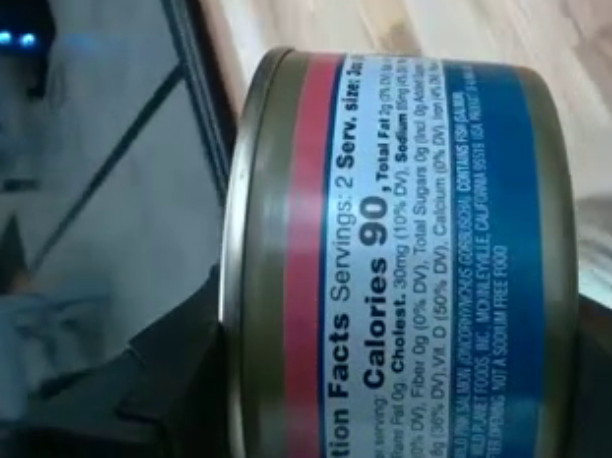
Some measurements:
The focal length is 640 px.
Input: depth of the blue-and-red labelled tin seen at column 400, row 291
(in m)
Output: 0.082 m.
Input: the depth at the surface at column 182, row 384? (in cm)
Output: 6.7 cm.
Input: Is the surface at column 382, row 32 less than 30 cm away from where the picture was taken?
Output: No.
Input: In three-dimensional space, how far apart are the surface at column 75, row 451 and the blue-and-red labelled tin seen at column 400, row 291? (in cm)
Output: 4.8 cm.
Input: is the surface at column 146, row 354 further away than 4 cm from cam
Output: Yes.
